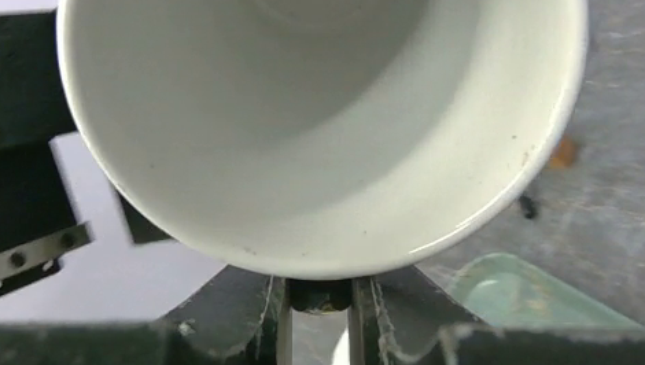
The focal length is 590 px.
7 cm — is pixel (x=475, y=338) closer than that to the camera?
yes
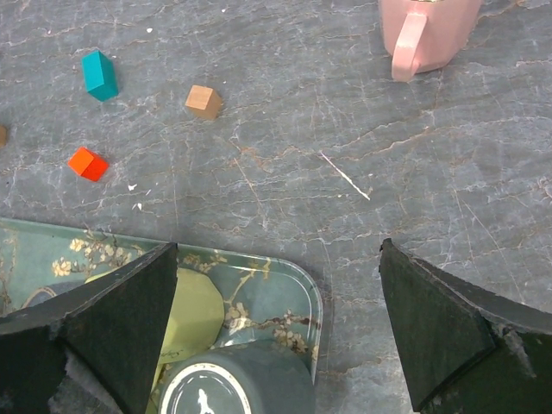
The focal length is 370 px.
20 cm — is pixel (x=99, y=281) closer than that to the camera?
yes
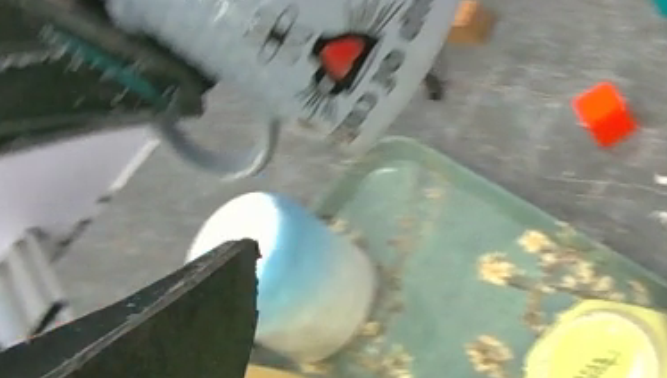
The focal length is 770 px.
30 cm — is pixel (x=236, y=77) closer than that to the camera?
yes
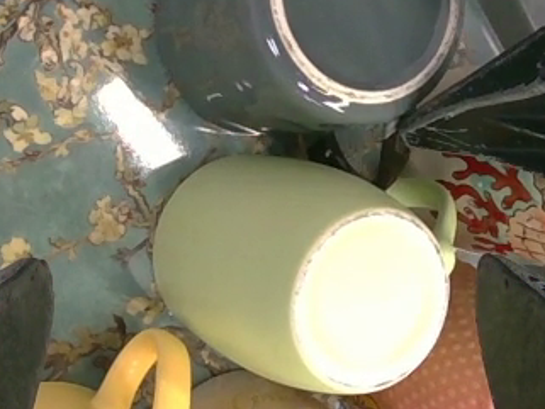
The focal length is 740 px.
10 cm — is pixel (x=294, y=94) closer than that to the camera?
no
